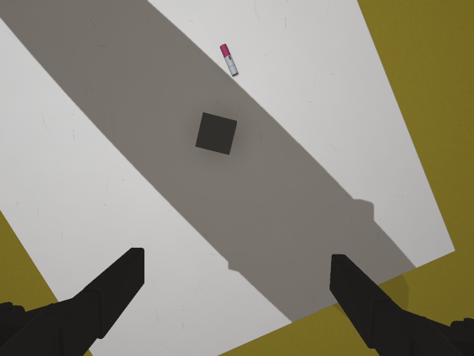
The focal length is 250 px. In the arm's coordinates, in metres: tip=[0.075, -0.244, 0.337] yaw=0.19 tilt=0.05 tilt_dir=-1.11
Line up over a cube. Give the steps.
Cube: at (216, 133)
Where the gripper would land: (237, 183)
Offset right in the picture ≈ -0.030 m
Offset up in the picture ≈ 0.075 m
Picture right, in the arm's axes = (cos(yaw), sin(yaw)) = (cos(0.19), sin(0.19)) = (0.982, 0.189)
Picture up, in the arm's axes = (-sin(yaw), cos(yaw)) = (-0.189, 0.982)
Move = offset right * picture right + offset up * picture up = -0.030 * (0.982, 0.189) + 0.075 * (-0.189, 0.982) = (-0.044, 0.068) m
Goal = tip + move = (0.075, -0.244) + (-0.044, 0.068) = (0.031, -0.176) m
Length of the move = sqrt((-0.044)^2 + 0.068^2) = 0.081 m
Lined up before moving (within 0.02 m)? 0.081 >= 0.02, so no
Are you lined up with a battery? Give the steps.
Battery: at (229, 59)
Where the gripper would land: (237, 183)
Offset right in the picture ≈ -0.016 m
Offset up in the picture ≈ 0.183 m
Picture right, in the arm's axes = (cos(yaw), sin(yaw)) = (cos(0.19), sin(0.19)) = (0.982, 0.189)
Picture up, in the arm's axes = (-sin(yaw), cos(yaw)) = (-0.189, 0.982)
Move = offset right * picture right + offset up * picture up = -0.016 * (0.982, 0.189) + 0.183 * (-0.189, 0.982) = (-0.050, 0.177) m
Goal = tip + move = (0.075, -0.244) + (-0.050, 0.177) = (0.025, -0.067) m
Length of the move = sqrt((-0.050)^2 + 0.177^2) = 0.184 m
Lined up (within 0.02 m)? 0.184 >= 0.02, so no
